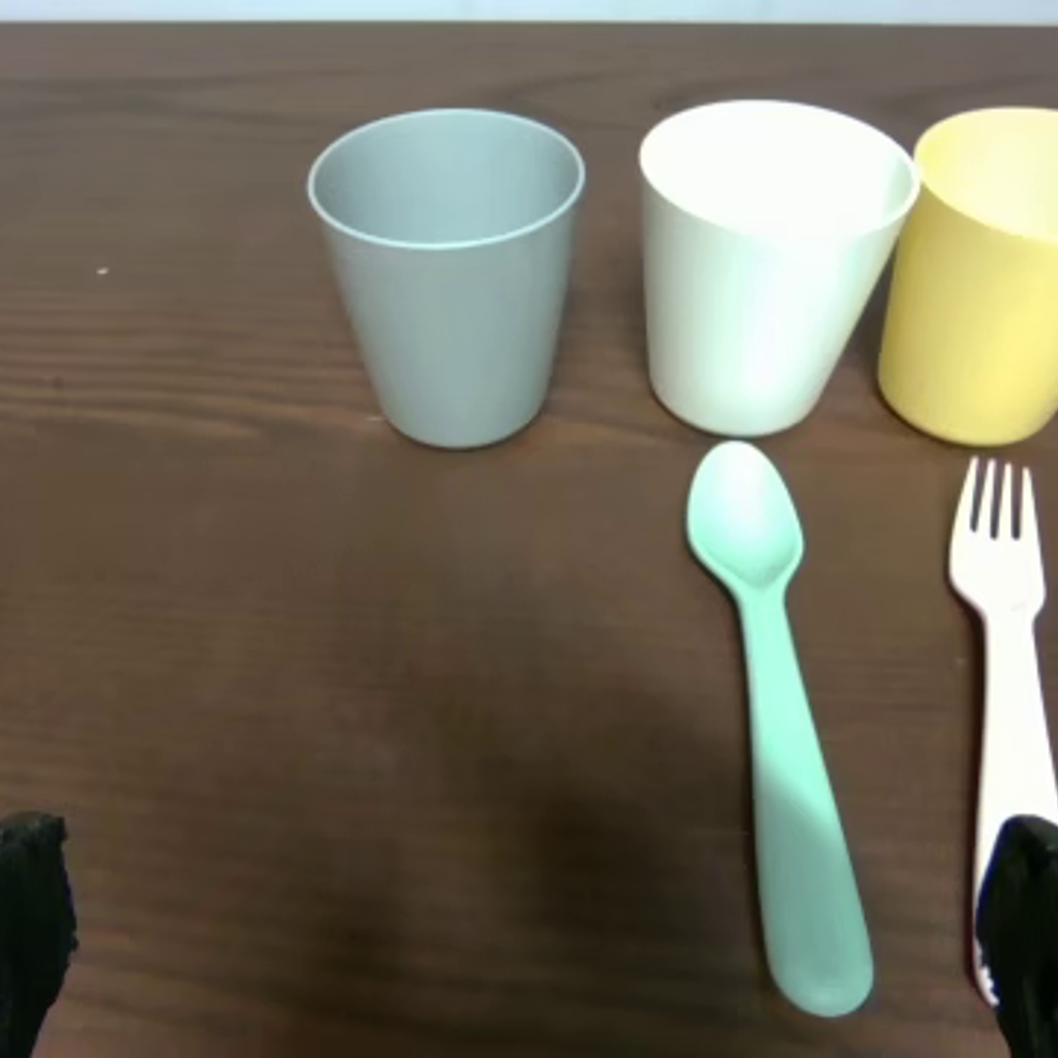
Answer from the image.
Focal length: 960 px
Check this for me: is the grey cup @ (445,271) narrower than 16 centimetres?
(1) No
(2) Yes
2
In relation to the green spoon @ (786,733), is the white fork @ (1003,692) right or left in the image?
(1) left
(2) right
2
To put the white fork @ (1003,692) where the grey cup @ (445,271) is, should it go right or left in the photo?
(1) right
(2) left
2
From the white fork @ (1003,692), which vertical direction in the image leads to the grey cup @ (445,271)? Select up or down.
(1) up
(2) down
1
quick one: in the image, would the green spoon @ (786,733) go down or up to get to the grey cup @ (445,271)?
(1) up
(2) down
1
